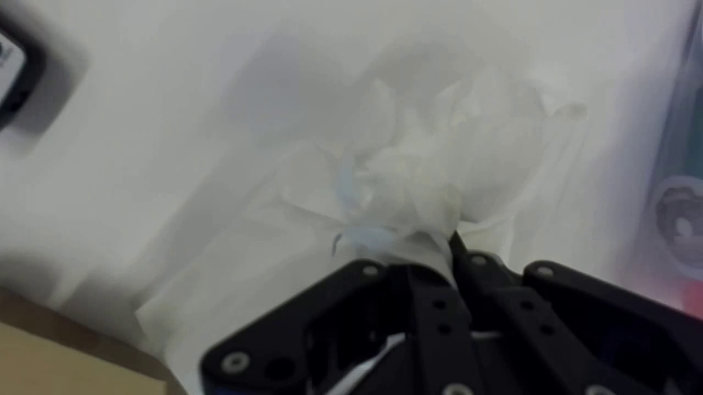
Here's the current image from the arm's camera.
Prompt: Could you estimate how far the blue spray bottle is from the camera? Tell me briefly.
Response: I can't spot any blue spray bottle.

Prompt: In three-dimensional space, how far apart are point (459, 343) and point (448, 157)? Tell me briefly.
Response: Just about 3.1 inches.

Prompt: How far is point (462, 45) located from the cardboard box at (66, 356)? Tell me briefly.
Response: Approximately 8.6 inches.

